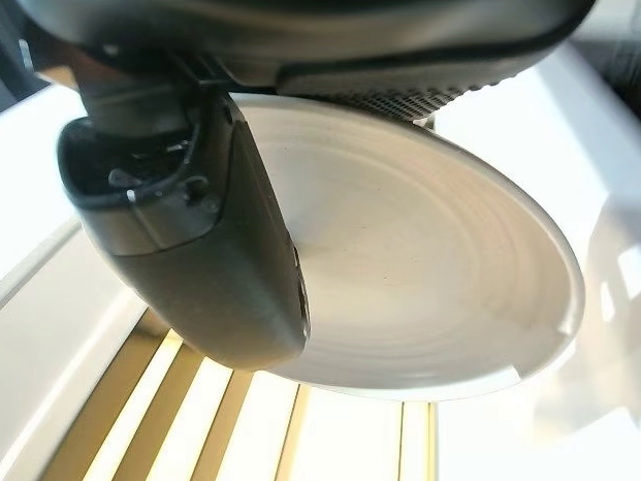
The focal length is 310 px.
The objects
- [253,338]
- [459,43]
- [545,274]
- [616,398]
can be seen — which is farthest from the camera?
[616,398]

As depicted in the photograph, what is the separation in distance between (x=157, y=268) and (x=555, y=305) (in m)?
0.128

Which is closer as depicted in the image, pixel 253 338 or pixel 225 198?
pixel 225 198

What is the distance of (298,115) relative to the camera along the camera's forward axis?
80 mm

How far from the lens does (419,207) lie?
108mm

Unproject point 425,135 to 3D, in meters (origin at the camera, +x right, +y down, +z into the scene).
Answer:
(0.025, -0.025, 0.074)

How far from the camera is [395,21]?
0.044 m

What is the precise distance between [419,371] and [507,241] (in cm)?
10.9

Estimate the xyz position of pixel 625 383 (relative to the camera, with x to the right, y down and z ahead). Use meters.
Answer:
(0.162, 0.076, 0.164)

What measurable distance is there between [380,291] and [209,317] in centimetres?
10.2

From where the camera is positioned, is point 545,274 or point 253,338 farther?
point 545,274

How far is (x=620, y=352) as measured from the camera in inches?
6.73

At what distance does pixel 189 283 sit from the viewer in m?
0.060

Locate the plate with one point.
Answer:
(430, 280)

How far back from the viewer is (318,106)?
7.5 cm

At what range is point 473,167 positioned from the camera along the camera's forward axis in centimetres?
7.8

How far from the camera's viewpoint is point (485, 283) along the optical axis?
0.424 ft

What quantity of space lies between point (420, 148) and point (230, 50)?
0.164ft
